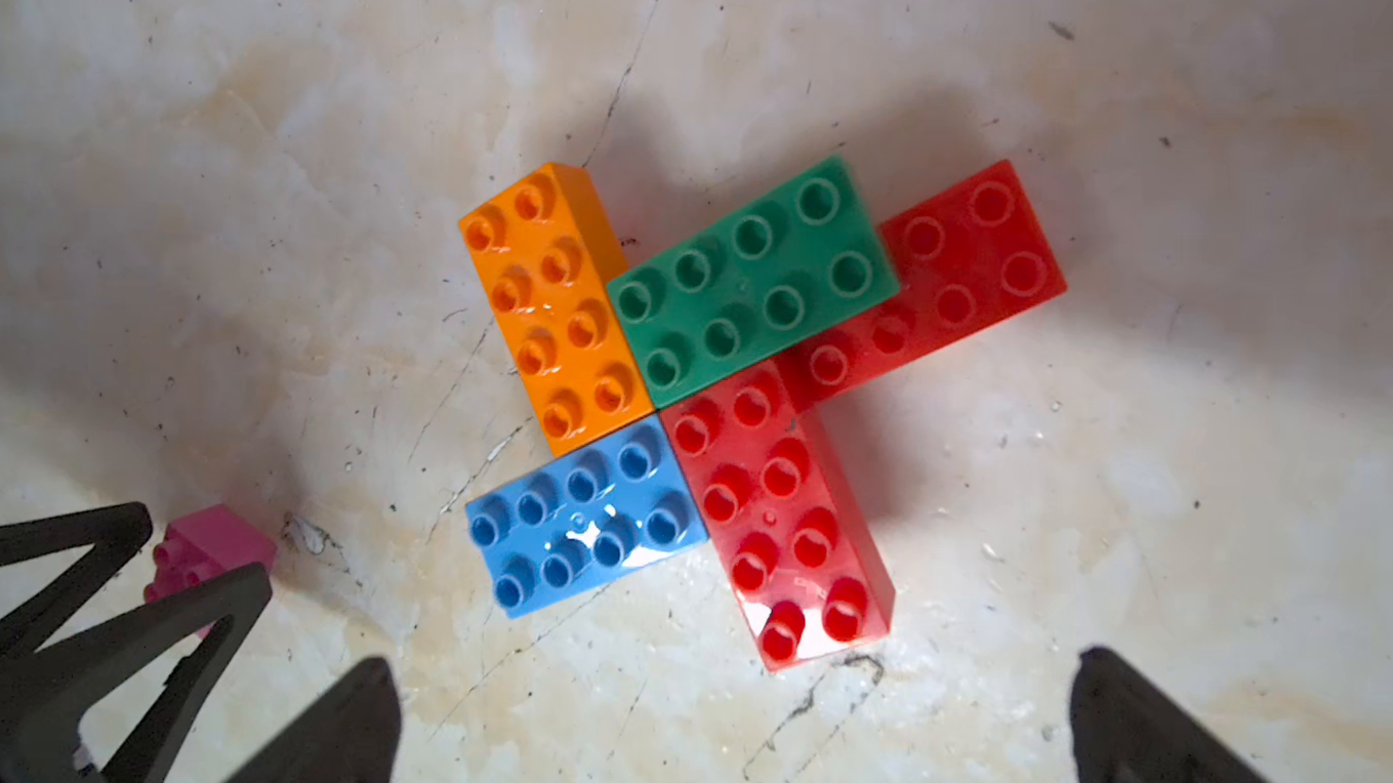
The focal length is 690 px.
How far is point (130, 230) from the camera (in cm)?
27.3
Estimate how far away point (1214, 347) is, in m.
0.164
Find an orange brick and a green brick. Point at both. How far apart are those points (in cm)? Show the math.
Orange brick: pixel (541, 239), depth ≈ 17.3 cm
Green brick: pixel (787, 264), depth ≈ 15.4 cm
Difference in the image plane ≈ 6.0 cm
Depth difference = 17.3 - 15.4 = 1.9 cm
Total distance = √(difference in the image plane² + depth difference²) = √(6.0² + 1.9²) = 6.3 cm
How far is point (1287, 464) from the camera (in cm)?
16.1
